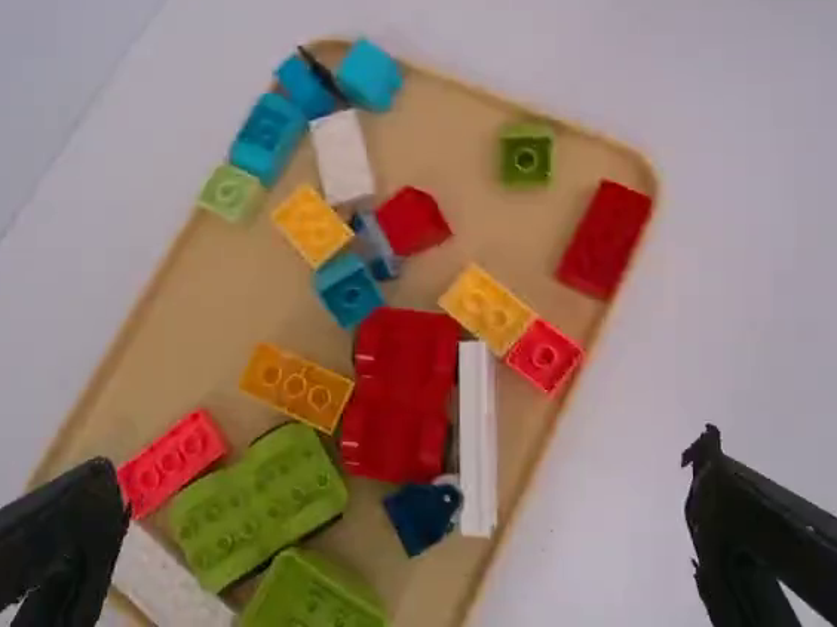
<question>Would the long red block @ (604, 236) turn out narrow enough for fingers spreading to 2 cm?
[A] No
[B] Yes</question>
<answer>A</answer>
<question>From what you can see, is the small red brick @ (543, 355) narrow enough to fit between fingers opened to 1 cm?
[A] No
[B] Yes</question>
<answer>A</answer>
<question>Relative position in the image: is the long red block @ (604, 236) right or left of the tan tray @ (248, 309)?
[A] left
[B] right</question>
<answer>B</answer>
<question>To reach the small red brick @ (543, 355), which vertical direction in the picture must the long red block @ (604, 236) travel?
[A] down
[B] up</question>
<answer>A</answer>
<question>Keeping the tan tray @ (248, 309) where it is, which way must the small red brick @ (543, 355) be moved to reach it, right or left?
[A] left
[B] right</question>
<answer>A</answer>
